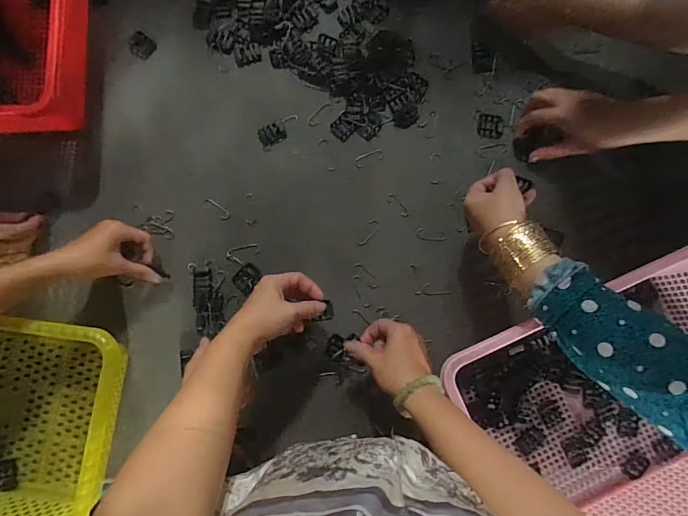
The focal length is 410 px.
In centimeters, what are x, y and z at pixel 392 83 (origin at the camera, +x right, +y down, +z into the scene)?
(7.2, -26.0, 61.1)

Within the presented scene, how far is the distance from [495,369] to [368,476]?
0.346 meters

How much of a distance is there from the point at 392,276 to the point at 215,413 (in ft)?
1.025

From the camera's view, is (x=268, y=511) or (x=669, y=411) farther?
(x=669, y=411)

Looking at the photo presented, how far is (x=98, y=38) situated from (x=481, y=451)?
73.8 centimetres

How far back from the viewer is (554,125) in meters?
0.556

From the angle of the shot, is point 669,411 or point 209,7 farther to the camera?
point 209,7

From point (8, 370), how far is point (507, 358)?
68.3 centimetres

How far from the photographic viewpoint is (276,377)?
1.863 ft

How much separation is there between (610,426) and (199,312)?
1.934 ft

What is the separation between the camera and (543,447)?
561 millimetres

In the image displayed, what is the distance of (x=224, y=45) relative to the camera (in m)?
0.612

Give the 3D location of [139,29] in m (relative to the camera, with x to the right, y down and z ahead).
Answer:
(-0.304, -0.339, 0.609)

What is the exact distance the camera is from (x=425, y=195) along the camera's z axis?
1.960ft

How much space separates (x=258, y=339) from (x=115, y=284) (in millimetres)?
280

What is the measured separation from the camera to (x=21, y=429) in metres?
0.558

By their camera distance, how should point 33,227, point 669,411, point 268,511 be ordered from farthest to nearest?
point 33,227 > point 669,411 > point 268,511

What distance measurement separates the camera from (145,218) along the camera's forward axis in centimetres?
58.8

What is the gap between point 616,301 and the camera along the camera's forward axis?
37.4cm

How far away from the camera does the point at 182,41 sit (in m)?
0.616

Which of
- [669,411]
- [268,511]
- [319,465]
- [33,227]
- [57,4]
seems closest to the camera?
[268,511]

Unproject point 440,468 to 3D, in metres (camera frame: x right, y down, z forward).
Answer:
(0.080, 0.174, 0.339)

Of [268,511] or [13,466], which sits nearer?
[268,511]
